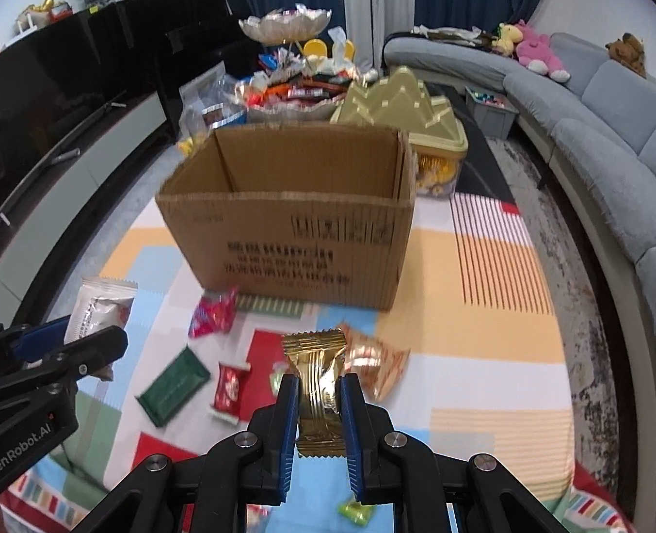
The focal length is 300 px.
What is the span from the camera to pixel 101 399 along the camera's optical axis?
0.267m

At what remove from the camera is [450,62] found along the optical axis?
136.5 centimetres

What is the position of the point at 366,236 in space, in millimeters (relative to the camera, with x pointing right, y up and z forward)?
(31, 24, 239)

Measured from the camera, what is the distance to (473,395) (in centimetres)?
26.0

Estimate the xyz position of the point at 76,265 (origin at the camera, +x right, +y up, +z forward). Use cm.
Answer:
(-115.5, 4.9, 102.1)

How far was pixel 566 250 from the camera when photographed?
0.885m

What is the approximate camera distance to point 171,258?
0.403 m

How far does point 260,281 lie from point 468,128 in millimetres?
640

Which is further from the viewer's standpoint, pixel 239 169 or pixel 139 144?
pixel 139 144

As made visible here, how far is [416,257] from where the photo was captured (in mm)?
376

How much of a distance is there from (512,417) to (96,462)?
1.569 ft

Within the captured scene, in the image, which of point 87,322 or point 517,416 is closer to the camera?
point 87,322

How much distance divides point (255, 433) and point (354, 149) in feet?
1.049

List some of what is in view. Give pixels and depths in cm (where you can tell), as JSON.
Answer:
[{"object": "red wrapper", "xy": [230, 388], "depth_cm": 26.2}, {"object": "green bar", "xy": [174, 385], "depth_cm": 27.2}, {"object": "dark TV cabinet", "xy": [87, 94]}, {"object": "pink packet", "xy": [214, 311], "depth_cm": 30.0}, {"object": "gold foil packet", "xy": [317, 371], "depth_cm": 11.7}, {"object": "gold-lidded tub", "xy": [412, 114], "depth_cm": 36.7}]

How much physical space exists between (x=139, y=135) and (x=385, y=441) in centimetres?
175.8

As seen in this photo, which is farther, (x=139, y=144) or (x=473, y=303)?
(x=139, y=144)

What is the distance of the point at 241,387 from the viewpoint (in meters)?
0.278

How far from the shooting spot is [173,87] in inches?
57.08
